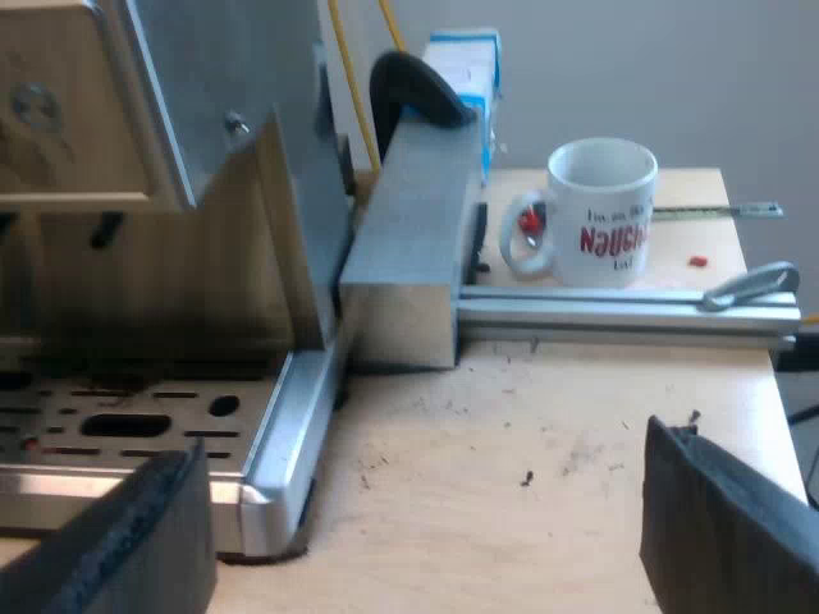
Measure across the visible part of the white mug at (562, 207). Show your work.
Real size ≈ 10.4 cm
Edges: (513, 202), (649, 218)
Size in pixels = sqrt((649 - 513)^2 + (218 - 202)^2) = 137 px
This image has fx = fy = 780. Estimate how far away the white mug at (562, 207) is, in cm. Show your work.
Distance = focal length * real size / size in pixels = 780 * 10.4 / 137 = 59.2 cm
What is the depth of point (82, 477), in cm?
44.8
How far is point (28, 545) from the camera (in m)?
0.480
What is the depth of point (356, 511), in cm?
48.0
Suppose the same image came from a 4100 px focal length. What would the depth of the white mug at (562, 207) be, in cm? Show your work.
Distance = focal length * real size / size in pixels = 4100 * 10.4 / 137 = 311.2 cm
